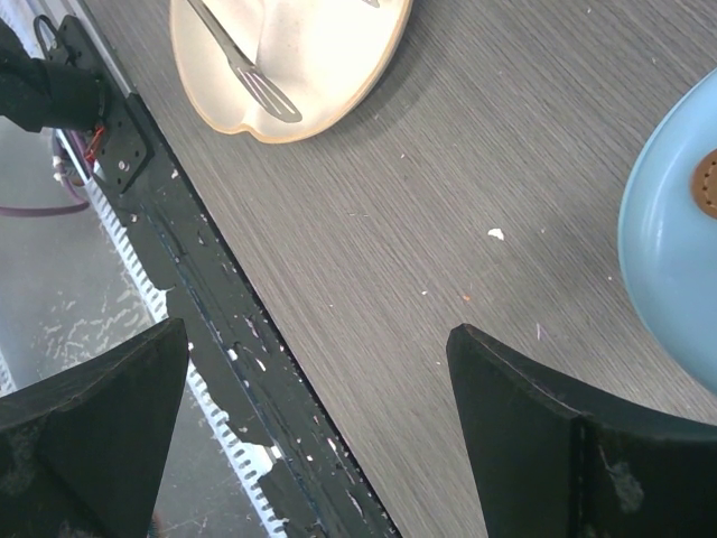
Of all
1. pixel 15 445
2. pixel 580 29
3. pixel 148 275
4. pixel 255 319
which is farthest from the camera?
pixel 148 275

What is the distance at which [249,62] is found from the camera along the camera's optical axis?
0.346 m

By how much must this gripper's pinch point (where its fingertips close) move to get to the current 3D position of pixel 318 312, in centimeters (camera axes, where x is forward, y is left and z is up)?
(23.8, 1.9, -1.5)

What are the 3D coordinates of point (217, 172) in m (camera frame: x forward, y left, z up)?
(0.425, 0.126, 0.086)

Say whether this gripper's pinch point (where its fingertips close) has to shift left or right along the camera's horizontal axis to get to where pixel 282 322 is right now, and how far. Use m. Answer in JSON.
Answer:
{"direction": "left", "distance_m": 0.051}

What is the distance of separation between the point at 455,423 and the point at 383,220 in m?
0.150

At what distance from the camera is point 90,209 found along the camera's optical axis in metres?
0.522

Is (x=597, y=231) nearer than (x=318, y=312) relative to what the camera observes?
Yes

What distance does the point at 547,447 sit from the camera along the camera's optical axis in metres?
0.086

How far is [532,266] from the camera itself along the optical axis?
304 mm

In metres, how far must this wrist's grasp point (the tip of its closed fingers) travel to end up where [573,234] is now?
0.202

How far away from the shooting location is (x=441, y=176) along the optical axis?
12.81 inches

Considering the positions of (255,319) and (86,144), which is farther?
(86,144)

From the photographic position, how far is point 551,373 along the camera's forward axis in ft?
0.337

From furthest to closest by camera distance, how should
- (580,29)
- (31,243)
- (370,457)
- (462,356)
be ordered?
(31,243)
(370,457)
(580,29)
(462,356)

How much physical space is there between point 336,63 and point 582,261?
0.200 metres

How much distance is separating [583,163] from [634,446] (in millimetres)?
254

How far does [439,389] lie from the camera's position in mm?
342

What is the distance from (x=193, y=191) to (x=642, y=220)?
0.393 m

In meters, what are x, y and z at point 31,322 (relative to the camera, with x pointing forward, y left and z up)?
(0.614, 0.436, -0.071)

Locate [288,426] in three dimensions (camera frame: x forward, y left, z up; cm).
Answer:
(41.4, 6.1, -13.6)

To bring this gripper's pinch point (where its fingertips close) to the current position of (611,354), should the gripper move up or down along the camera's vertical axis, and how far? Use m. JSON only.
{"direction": "down", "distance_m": 0.030}

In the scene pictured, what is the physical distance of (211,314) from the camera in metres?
0.445

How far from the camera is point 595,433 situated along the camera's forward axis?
2.84 inches

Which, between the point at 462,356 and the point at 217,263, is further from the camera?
the point at 217,263

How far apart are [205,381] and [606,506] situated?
1.429 feet

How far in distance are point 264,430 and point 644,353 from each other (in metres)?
0.299
